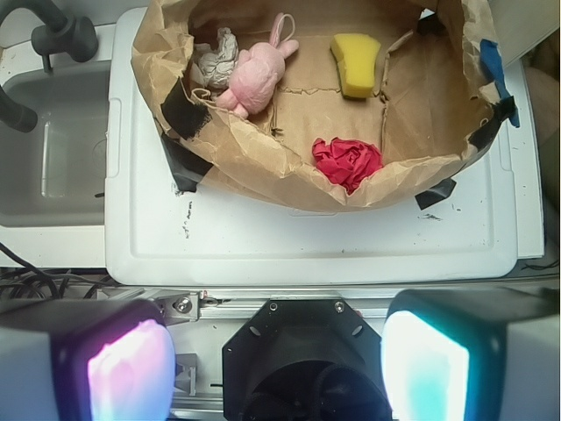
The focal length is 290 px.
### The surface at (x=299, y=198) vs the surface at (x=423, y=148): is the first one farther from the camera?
No.

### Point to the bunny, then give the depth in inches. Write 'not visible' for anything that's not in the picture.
(x=255, y=76), 9.5 in

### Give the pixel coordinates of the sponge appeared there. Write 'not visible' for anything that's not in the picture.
(x=354, y=64)

